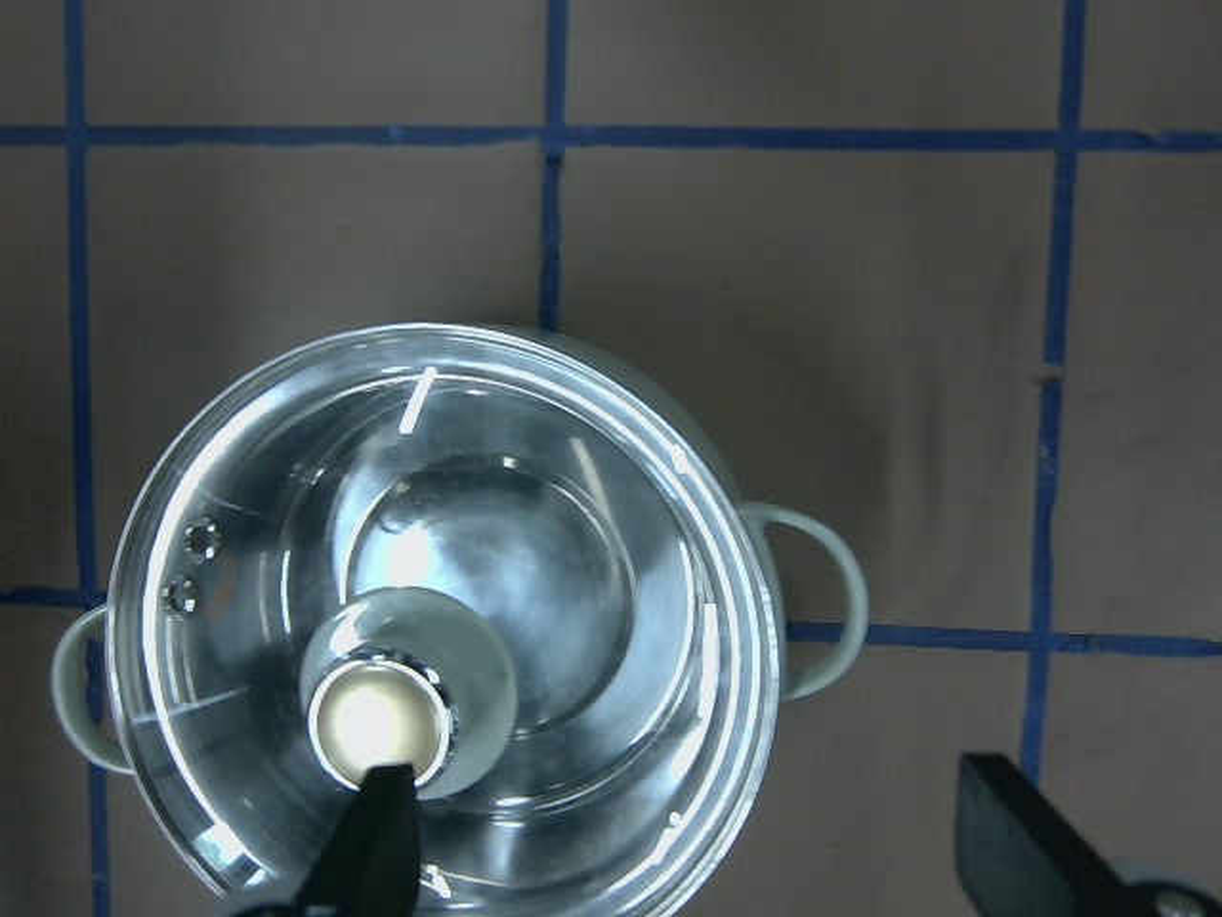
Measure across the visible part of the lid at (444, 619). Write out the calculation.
True span ~ 24.1 cm
Edge pixels: (114, 608), (775, 630)
Span in pixels = sqrt((775 - 114)**2 + (630 - 608)**2) = 661 px
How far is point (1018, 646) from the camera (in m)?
0.435
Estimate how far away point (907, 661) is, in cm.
43.9
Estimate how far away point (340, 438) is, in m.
0.376
